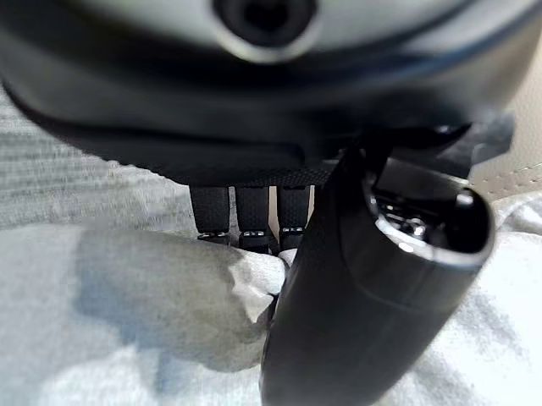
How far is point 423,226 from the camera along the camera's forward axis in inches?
2.45

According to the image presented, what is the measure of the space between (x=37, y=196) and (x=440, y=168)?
180 mm

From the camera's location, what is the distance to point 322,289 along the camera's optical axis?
0.071 m

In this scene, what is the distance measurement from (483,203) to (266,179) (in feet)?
0.207

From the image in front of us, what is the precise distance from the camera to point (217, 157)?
0.227 feet

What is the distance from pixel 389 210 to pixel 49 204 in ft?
0.544

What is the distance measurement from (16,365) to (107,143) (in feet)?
0.352

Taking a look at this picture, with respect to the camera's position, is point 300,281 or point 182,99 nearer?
point 182,99

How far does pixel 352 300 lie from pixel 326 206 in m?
0.026

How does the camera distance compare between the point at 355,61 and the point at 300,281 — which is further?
the point at 300,281

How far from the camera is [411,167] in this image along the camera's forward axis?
0.062 meters

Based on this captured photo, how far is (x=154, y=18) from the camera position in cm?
4.3

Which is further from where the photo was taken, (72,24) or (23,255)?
(23,255)

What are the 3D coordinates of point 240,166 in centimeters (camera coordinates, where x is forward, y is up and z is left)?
(7.9, 1.4, 1.3)

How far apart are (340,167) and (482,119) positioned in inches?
1.32

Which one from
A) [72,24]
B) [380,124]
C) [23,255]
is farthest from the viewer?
[23,255]

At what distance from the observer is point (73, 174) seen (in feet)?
0.466

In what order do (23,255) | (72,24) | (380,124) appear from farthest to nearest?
1. (23,255)
2. (380,124)
3. (72,24)

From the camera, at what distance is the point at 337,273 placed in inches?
2.63

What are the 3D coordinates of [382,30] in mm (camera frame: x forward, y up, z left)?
(47, 34, -18)

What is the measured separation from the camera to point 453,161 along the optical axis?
6.0cm

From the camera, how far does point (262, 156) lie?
0.076m

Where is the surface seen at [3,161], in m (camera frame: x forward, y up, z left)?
(0.128, 0.026, 0.142)
